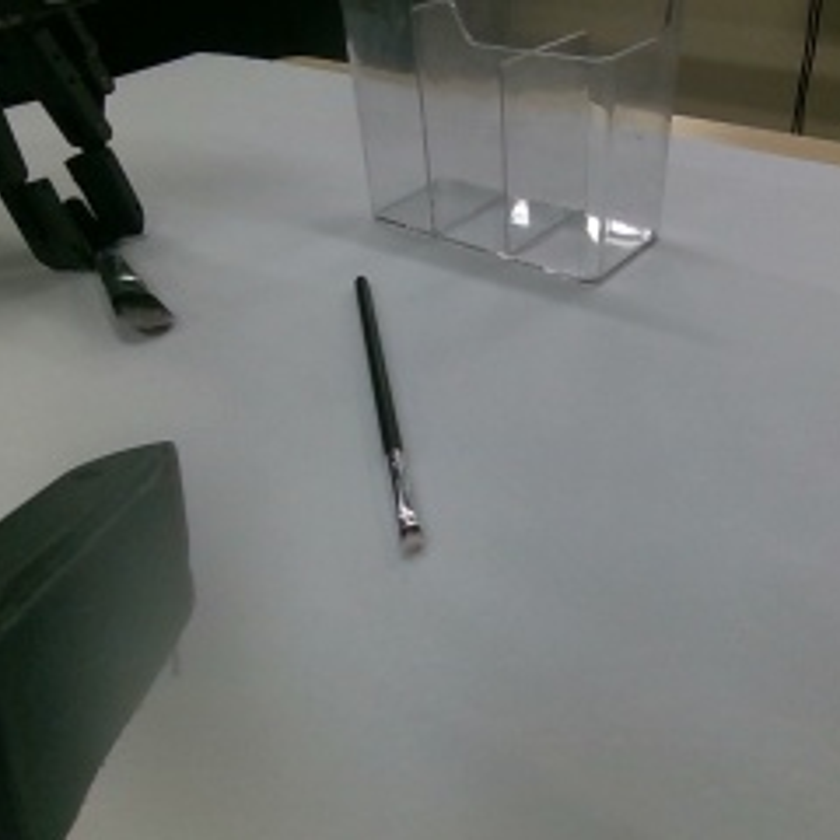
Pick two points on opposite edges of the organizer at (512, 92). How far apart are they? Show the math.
True size ≈ 13.0 cm
Opposite edges: (365, 140), (666, 140)
Size in the image = 666 − 365 = 301 px
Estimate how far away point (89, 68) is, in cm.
33.7
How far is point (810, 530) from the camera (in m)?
0.197
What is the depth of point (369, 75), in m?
0.317
